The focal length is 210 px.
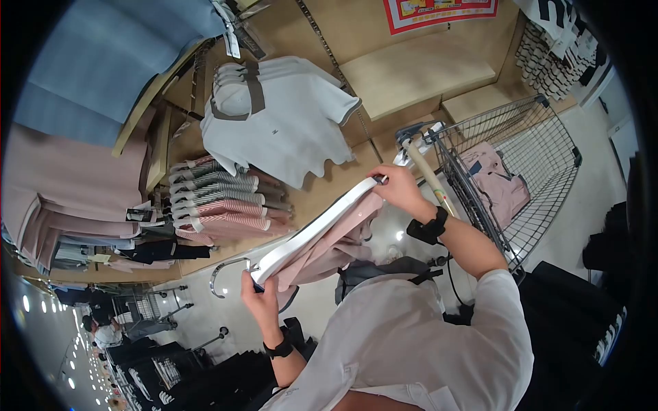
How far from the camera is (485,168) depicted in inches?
29.90

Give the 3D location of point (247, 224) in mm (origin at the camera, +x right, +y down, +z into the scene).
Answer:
(-332, 81, 872)

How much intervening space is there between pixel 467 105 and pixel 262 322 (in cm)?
155.8

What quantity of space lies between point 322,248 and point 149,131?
28.76 inches

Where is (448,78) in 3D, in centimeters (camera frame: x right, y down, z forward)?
(42.4, -43.2, 52.4)

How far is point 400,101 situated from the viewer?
23.22 inches

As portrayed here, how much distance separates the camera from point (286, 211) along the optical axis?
4.399ft

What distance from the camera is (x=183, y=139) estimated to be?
81.1 cm

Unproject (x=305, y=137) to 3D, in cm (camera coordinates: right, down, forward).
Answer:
(-7.5, -27.9, 83.4)

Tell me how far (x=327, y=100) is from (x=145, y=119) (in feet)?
2.095

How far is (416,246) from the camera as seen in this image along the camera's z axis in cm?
130.2

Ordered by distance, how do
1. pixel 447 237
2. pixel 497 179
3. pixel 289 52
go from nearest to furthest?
pixel 447 237, pixel 289 52, pixel 497 179

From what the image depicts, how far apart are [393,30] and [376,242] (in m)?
1.307

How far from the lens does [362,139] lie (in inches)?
52.59

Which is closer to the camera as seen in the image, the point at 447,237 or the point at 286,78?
the point at 447,237

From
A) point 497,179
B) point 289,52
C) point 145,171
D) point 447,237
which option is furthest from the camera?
point 497,179

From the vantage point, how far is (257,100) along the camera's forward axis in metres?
0.541

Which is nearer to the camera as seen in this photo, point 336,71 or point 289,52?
point 289,52

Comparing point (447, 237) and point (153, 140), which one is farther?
point (153, 140)

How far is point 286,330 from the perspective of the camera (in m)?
0.379

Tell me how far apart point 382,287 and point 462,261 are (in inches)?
7.62

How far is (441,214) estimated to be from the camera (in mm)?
345

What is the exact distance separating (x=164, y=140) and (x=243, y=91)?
31.0 centimetres
